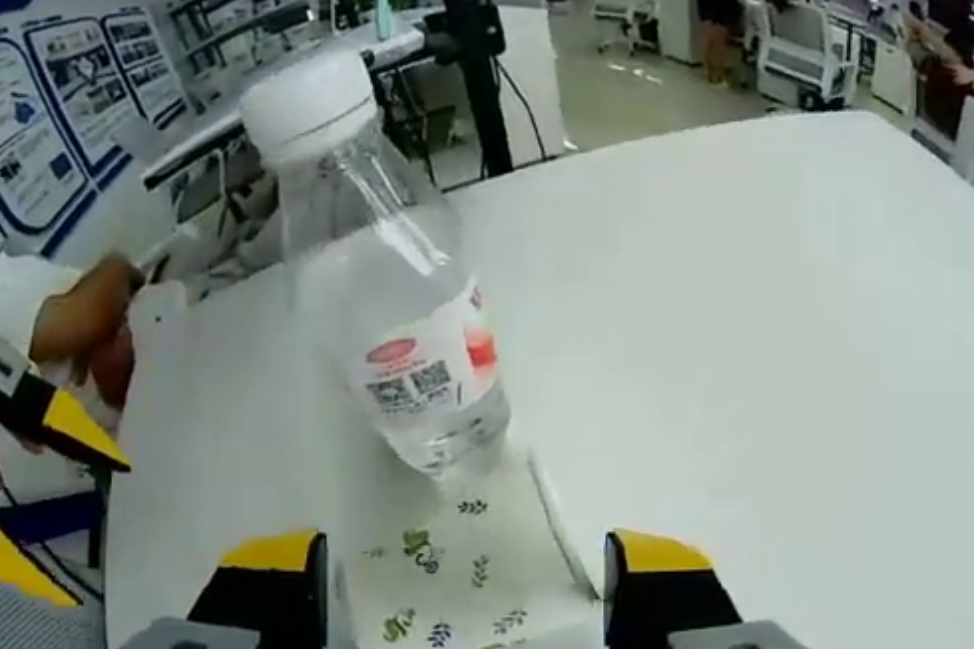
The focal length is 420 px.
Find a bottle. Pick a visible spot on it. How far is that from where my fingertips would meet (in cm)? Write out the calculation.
Where the fingertips would meet: pixel (489, 520), depth ≈ 12.8 cm
Bottle: pixel (387, 299), depth ≈ 10.5 cm
Ahead = object depth − fingertip depth = 10.5 − 12.8 = -2.3 cm
Right of the fingertips ≈ -2.8 cm
Down from the fingertips ≈ -6.8 cm
Distance = √(ahead² + right² + down²) = √((-2.3)² + (-2.8)² + (-6.8)²) = 7.7 cm
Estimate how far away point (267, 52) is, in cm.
337.5
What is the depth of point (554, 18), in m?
3.543
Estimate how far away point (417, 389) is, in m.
0.126
